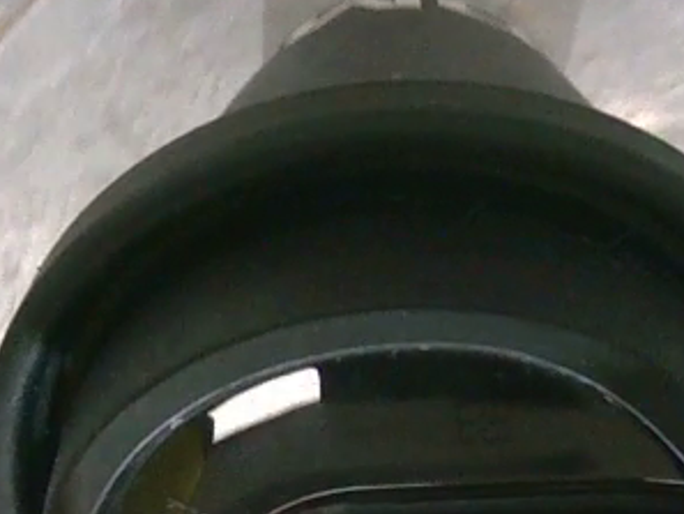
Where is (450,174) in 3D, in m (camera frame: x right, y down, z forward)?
(0.009, -0.007, 0.074)

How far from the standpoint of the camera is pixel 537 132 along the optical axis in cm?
7.0

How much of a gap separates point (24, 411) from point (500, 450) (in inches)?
1.69

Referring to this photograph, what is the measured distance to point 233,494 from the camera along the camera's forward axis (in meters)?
0.077

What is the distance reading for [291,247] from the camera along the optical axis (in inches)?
2.83

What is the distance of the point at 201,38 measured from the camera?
18.3 centimetres

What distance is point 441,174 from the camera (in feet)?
0.242

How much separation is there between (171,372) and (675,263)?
0.140 feet

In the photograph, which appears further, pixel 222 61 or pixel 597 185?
pixel 222 61

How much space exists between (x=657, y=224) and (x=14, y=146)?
15.1cm

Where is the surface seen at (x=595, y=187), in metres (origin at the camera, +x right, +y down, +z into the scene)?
(0.021, -0.006, 0.073)

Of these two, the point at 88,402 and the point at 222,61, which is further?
the point at 222,61

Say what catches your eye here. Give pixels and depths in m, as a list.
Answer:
- takeout coffee (411, 356): 0.072 m

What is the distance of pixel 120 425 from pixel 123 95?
12.9 centimetres

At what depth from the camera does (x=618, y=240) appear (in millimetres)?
75

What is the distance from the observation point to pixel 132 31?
0.182 meters

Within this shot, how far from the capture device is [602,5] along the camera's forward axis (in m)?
0.180

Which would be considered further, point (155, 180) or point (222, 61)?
point (222, 61)
